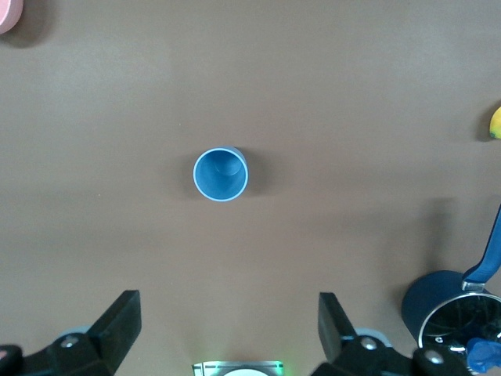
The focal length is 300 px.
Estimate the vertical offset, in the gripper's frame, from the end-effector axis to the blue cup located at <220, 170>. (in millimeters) Up 49 mm.
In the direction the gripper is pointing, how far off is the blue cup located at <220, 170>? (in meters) About 0.381 m.
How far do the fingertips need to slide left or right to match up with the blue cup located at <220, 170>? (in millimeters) Left 42 mm.
